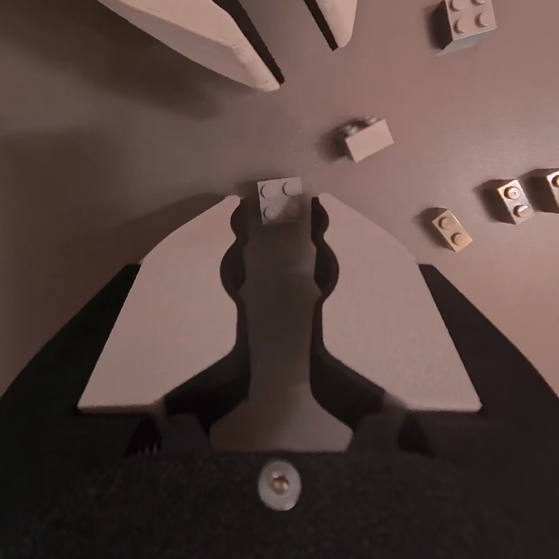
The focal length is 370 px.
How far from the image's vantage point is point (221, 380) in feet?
0.24

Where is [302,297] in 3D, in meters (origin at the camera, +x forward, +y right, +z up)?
(0.163, 0.010, -0.006)

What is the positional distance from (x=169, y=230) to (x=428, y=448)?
12.8 cm

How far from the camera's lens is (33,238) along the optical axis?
0.16 metres

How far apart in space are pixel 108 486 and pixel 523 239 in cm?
16.3

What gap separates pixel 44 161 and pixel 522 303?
211mm

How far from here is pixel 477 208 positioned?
150 mm

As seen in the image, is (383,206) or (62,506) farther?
(383,206)

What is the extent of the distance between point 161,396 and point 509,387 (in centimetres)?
6.1

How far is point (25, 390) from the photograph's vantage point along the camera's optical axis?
69mm

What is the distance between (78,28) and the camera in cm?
13.8

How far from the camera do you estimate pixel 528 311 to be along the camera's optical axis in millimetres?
159

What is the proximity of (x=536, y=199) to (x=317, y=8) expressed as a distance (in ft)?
0.40

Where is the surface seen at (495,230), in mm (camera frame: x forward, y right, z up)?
(152, 89, 21)

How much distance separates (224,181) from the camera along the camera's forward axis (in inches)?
5.98

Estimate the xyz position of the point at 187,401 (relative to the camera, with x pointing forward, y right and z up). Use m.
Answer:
(0.070, -0.016, -0.021)

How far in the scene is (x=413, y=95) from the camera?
0.14 meters

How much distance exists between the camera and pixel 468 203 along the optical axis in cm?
14.9

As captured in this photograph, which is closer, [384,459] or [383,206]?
[384,459]

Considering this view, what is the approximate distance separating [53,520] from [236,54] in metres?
0.09
